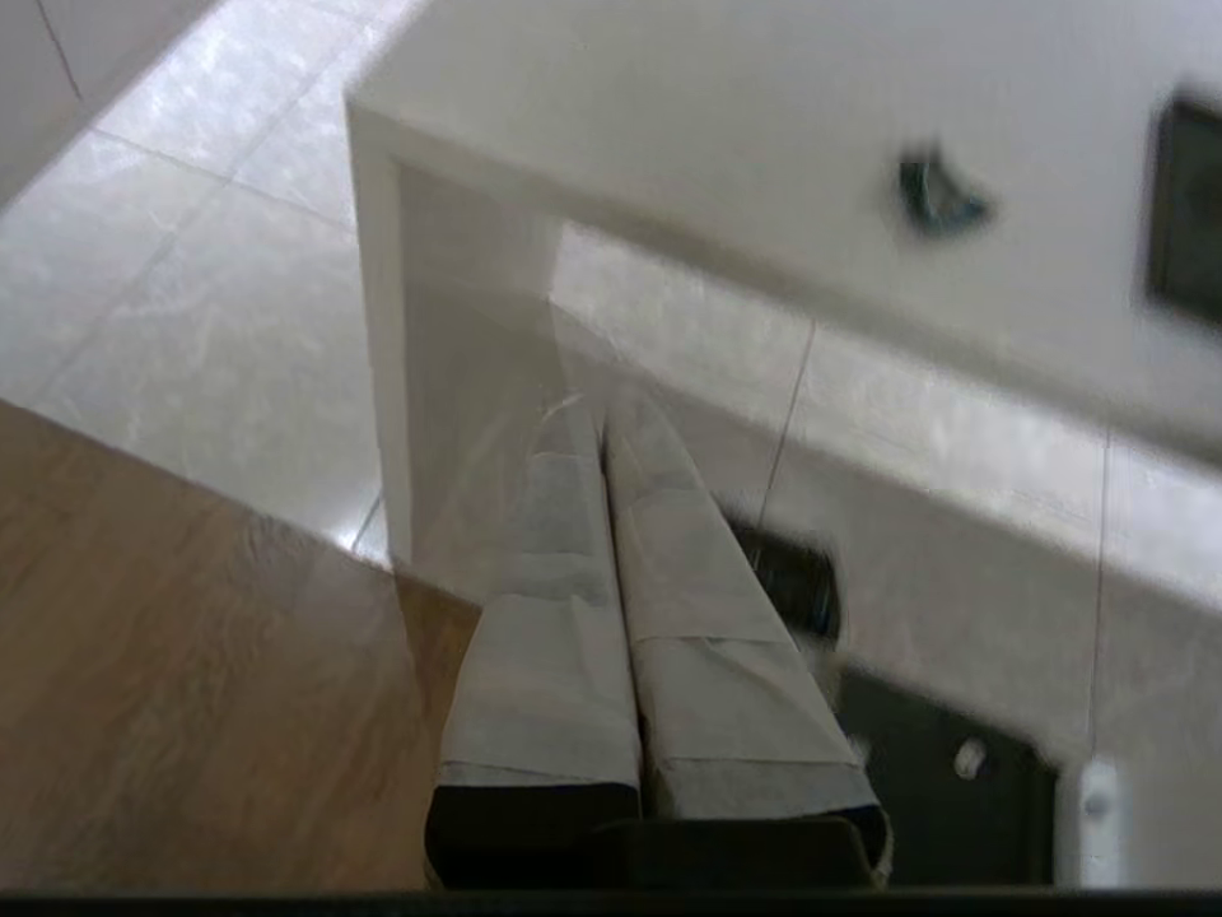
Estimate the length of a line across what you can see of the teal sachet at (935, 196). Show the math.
Physical size ~ 7.5 cm
Endpoints: (900, 155), (965, 231)
Size in pixels = sqrt((965 - 900)**2 + (231 - 155)**2) = 100 px
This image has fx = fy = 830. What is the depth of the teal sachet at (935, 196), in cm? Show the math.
Distance = focal length * physical size / size in pixels = 830 * 7.5 / 100 = 62.2 cm
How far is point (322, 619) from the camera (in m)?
1.308
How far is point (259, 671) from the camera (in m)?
1.270
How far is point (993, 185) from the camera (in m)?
0.615
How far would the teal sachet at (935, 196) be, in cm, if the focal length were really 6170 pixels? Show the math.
Distance = focal length * physical size / size in pixels = 6170 * 7.5 / 100 = 462.8 cm
